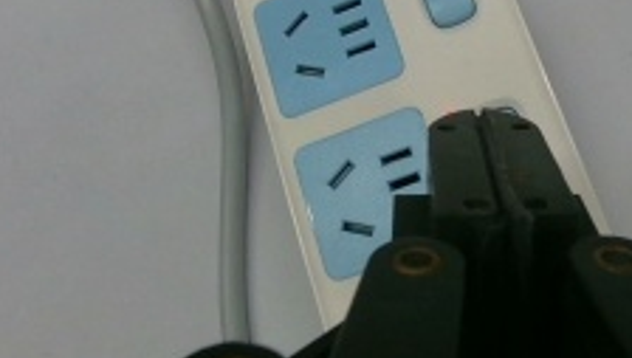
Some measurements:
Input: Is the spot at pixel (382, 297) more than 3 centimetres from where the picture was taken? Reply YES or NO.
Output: YES
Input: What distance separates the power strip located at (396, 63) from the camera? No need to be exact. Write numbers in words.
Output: Fifteen centimetres
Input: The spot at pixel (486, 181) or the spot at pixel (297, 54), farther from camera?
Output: The spot at pixel (297, 54)
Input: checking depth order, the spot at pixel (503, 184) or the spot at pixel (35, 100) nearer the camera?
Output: The spot at pixel (503, 184)
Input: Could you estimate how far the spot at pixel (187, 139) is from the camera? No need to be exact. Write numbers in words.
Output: Twenty centimetres
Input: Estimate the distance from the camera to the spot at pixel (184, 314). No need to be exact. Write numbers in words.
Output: Twenty centimetres
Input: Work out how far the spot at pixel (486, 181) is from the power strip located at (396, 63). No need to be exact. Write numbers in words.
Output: Seven centimetres
